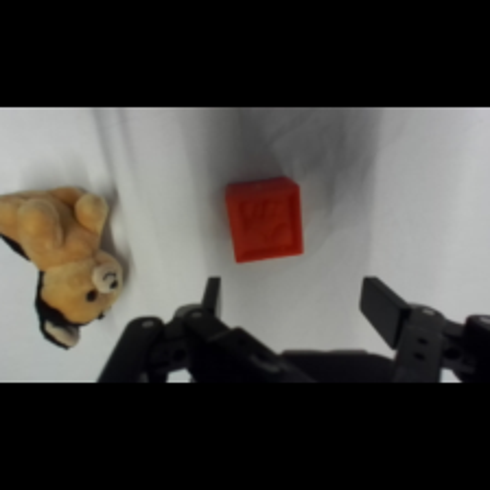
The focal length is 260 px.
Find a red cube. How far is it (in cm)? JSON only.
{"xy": [263, 219], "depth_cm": 20.1}
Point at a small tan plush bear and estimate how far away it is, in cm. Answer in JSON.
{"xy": [64, 257], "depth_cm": 20.8}
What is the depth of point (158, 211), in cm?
24.8
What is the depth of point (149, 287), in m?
0.28
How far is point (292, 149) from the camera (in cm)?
22.9
